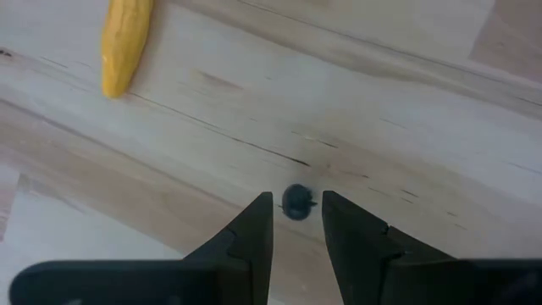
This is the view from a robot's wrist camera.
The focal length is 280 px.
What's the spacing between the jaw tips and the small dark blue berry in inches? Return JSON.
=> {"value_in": 0.5}
